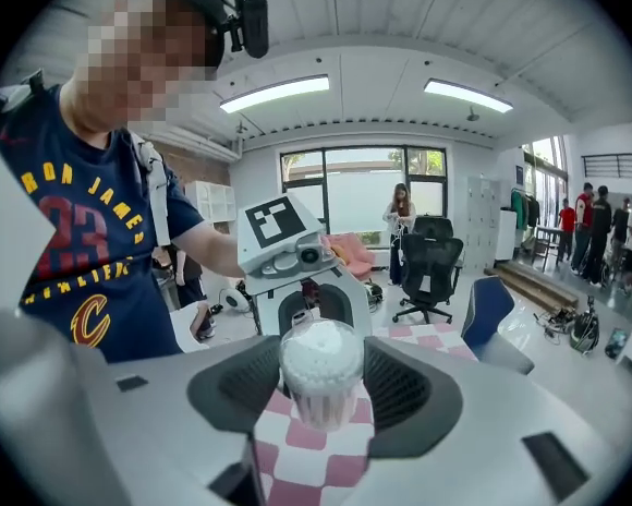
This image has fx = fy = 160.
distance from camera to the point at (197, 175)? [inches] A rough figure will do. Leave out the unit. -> 97
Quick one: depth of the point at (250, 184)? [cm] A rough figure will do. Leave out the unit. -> 328
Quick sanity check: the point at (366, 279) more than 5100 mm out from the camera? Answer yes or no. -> no
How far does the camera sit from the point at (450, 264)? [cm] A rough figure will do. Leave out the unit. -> 114
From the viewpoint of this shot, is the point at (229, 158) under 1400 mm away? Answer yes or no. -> no
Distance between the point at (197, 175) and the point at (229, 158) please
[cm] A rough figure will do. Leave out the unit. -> 74
